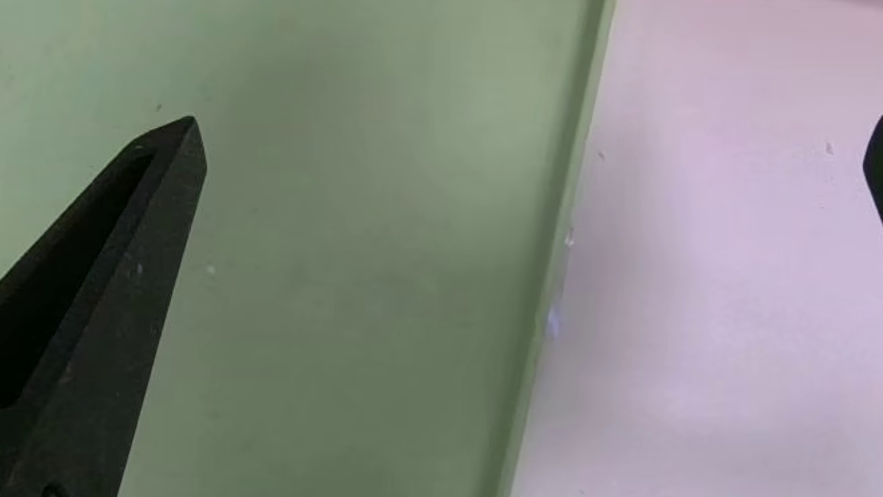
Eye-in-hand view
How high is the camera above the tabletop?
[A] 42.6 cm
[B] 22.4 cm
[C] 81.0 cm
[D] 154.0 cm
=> B
